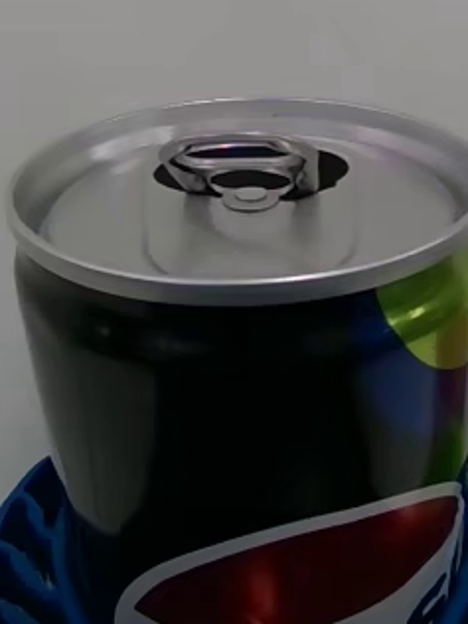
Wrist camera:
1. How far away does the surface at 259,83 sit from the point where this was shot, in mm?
182 millimeters
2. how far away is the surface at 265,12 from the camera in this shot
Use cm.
17.4 centimeters
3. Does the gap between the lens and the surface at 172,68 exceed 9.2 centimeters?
yep
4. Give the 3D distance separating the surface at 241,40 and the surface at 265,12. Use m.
0.009 meters
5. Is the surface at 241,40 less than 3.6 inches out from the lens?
nope
